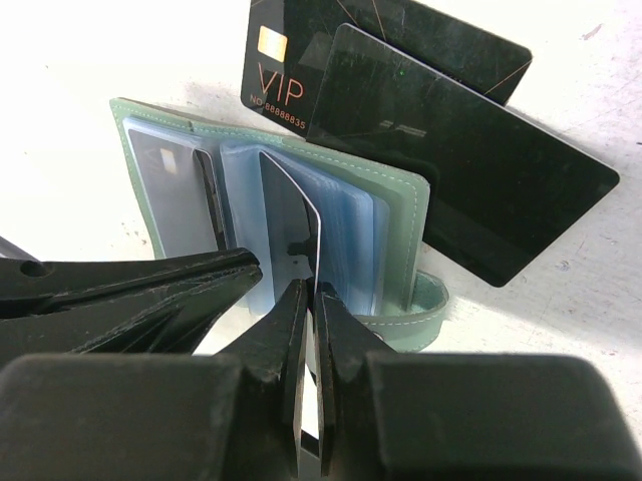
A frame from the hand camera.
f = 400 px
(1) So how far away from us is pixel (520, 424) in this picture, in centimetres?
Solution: About 3 centimeters
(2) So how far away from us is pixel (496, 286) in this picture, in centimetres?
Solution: About 13 centimeters
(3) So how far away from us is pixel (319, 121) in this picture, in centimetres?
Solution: About 14 centimeters
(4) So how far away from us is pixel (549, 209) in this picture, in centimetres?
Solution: About 11 centimeters
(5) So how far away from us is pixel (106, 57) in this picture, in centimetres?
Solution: About 18 centimeters
